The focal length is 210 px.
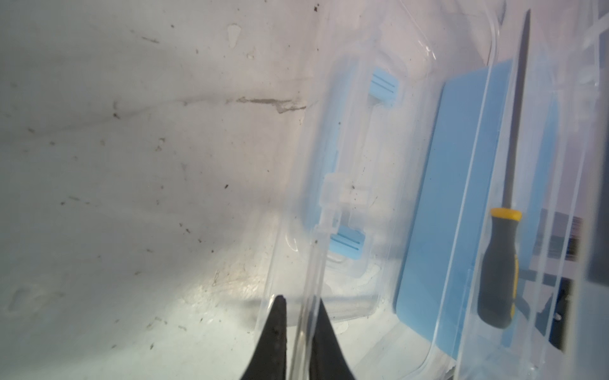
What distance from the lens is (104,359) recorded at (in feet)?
0.306

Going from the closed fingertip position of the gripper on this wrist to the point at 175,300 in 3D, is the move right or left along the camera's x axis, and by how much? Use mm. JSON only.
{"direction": "left", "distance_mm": 62}

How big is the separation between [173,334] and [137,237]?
51 millimetres

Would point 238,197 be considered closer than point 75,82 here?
No

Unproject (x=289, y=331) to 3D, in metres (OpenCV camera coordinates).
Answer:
(-0.007, 0.092, 0.145)

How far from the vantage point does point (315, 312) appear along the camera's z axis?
0.081 meters

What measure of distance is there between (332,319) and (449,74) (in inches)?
9.90

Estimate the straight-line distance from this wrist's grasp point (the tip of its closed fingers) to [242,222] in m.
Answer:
0.052

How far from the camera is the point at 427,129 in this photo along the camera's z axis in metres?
0.212

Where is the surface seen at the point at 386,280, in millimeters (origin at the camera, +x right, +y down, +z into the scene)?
(83, 84, 204)

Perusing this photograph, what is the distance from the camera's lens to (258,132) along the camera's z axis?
0.119m

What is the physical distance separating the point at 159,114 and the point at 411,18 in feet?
0.673

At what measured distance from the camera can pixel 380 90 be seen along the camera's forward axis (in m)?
0.169

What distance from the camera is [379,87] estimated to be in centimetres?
16.8

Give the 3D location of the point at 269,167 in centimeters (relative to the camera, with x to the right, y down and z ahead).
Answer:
(-1.8, -1.1, 12.5)

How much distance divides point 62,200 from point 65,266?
0.024 m

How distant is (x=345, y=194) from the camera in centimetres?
16.0

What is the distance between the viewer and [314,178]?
0.471ft

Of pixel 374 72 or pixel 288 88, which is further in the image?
pixel 374 72

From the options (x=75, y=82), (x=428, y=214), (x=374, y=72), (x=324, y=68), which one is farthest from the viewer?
(x=428, y=214)

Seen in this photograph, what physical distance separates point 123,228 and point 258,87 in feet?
0.293

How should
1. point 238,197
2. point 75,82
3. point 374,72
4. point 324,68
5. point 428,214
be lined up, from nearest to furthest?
point 75,82, point 238,197, point 324,68, point 374,72, point 428,214

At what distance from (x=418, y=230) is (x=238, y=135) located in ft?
0.631

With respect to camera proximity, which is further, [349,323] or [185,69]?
[349,323]

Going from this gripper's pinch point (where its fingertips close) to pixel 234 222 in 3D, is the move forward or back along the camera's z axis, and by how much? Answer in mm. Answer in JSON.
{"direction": "forward", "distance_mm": 23}

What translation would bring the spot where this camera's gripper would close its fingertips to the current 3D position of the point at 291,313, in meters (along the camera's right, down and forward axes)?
(-0.006, 0.031, 0.052)

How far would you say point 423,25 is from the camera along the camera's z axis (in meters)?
0.189
